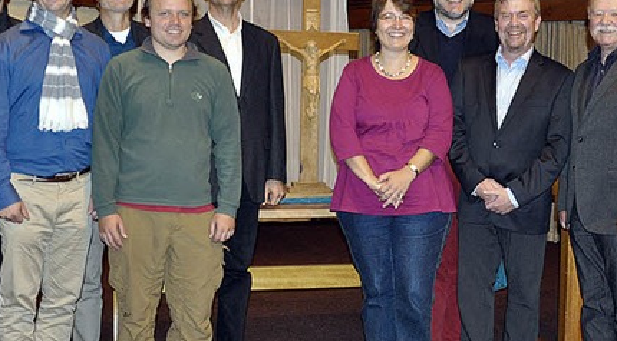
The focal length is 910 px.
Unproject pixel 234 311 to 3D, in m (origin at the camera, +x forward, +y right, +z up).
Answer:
(3.61, -0.29, -0.56)

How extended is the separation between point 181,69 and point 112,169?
40cm

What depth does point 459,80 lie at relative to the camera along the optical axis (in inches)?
131

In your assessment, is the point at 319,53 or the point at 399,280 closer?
the point at 399,280

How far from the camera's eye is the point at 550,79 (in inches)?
125

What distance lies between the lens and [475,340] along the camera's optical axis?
3.36 metres

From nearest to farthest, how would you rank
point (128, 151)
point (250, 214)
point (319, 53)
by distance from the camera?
point (128, 151) → point (250, 214) → point (319, 53)

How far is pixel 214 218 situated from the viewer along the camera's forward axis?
309cm

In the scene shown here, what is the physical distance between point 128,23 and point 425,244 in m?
1.42

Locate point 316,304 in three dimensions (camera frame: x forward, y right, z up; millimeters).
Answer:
(5258, 46, -773)

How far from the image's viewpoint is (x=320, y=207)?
14.0 feet

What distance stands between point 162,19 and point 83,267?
2.87 ft

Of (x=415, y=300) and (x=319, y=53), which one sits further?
(x=319, y=53)

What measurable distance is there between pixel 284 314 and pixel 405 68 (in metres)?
2.18

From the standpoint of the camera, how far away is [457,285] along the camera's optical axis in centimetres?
349

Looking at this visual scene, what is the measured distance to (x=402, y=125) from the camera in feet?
10.2

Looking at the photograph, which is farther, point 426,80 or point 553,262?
point 553,262

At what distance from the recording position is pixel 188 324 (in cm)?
314

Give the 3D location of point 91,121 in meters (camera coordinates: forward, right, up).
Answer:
(3.06, -0.72, 0.16)

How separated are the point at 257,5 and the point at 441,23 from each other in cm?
250

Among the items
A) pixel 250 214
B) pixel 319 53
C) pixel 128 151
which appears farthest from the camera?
pixel 319 53

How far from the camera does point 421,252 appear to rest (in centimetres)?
315

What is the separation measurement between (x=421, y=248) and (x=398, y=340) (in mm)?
368
